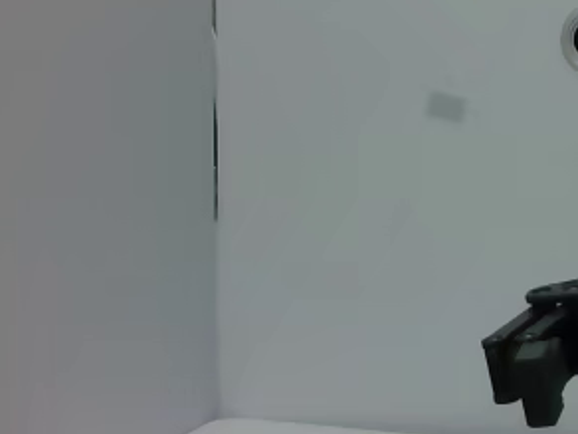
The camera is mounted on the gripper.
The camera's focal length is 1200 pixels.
Operator: Please report the distance between the lens and the spot at pixel [20, 157]. Report lengths in cm. Number only.
Robot: 77.3
Operator: Quick check: how far is the spot at pixel [242, 397] from the spot at pixel [220, 218], in cm? Number only.
Robot: 15.3
Operator: What's the depth of the spot at pixel [311, 60] in this frame, in cm? Number only.
Robot: 99.8
Operator: quick q: the spot at pixel [220, 218] under 200 cm from the cam?
Robot: yes
Operator: Which of the spot at pixel [573, 199] and the spot at pixel [44, 333] is at the greater distance from the camera?
Robot: spot at pixel [573, 199]
Operator: depth of the spot at pixel [189, 409]
Report lengths in cm. Number only.
Robot: 99.1
Operator: Work out how far the spot at pixel [242, 397] is from the camera's viewpoint. Report lengths in cm. Number only.
Robot: 103.4
